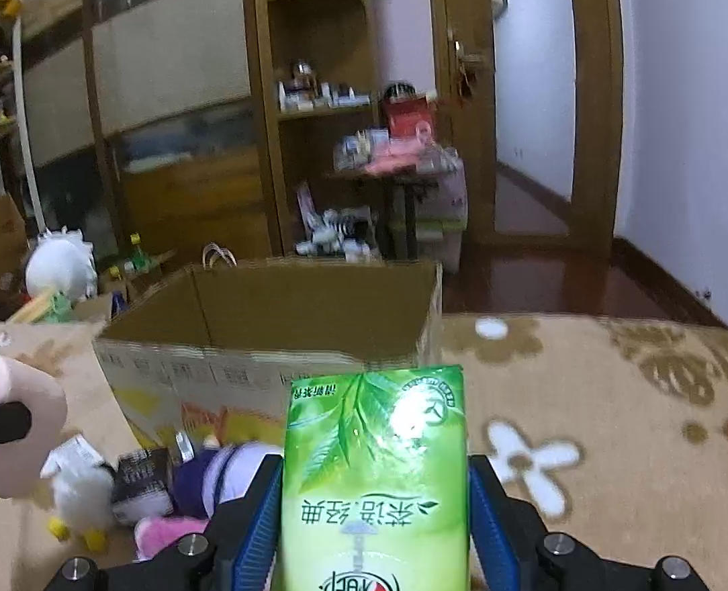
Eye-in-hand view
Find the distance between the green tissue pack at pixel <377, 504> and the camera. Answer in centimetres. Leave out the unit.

9

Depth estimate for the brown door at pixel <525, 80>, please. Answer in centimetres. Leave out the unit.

165

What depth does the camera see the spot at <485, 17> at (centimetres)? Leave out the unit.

152

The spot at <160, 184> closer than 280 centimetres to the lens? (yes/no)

yes

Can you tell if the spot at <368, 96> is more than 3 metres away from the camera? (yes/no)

no

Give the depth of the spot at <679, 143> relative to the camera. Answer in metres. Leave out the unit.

1.24

